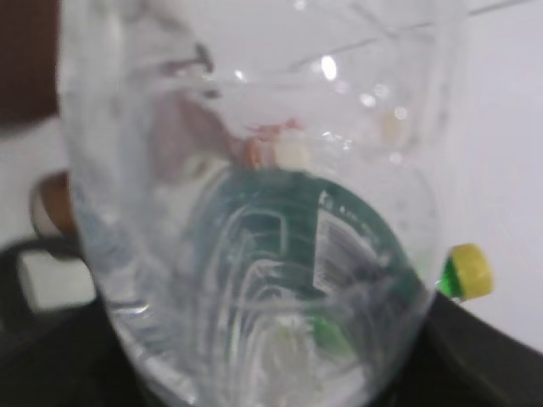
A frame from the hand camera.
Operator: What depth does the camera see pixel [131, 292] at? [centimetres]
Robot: Approx. 8.9 centimetres
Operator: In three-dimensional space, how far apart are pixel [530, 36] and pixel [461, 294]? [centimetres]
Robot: Approx. 32.0 centimetres
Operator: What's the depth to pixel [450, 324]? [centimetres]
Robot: Approx. 7.8 centimetres
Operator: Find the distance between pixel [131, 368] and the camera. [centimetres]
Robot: Approx. 8.3 centimetres
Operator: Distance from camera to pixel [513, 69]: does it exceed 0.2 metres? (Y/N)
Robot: Y
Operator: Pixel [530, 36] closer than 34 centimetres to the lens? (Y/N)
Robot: N
